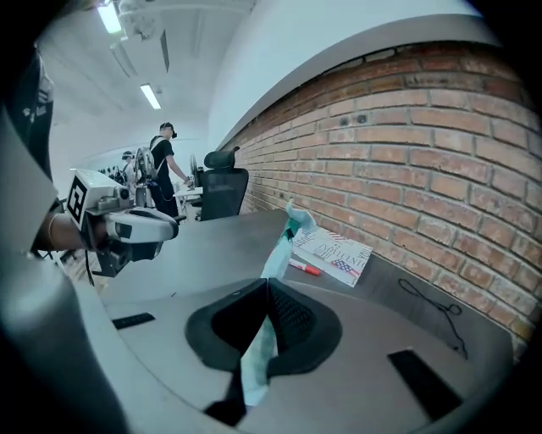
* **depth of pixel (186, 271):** 30 centimetres
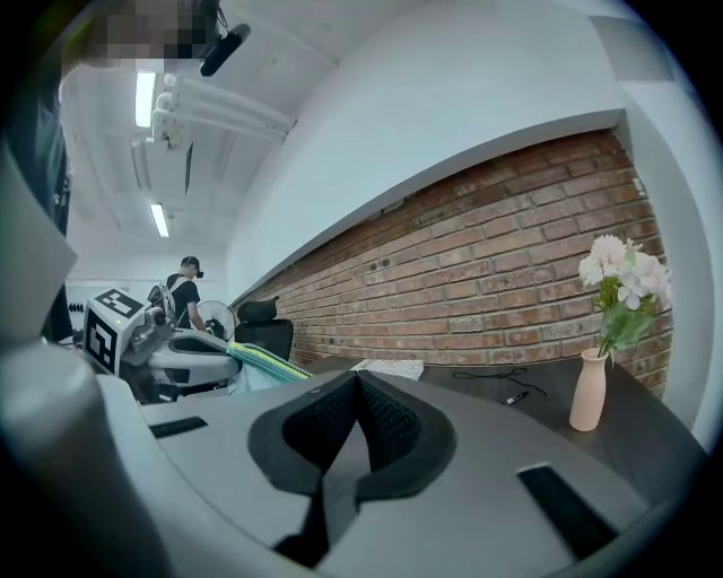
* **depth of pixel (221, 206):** 249 centimetres
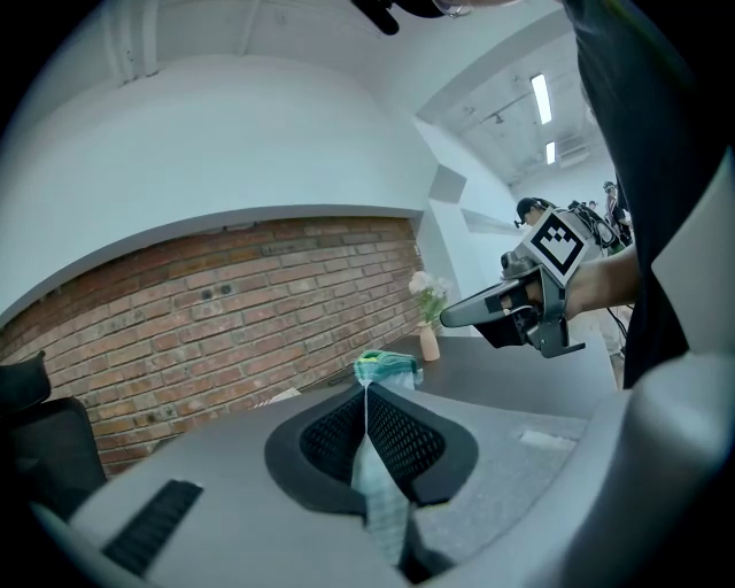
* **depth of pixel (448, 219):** 101 centimetres
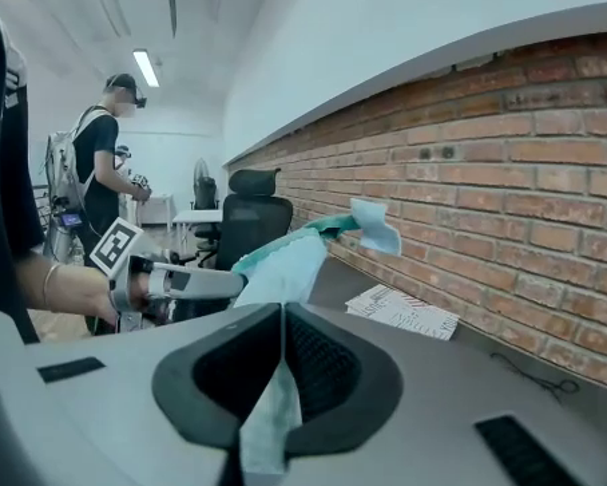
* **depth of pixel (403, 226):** 63 centimetres
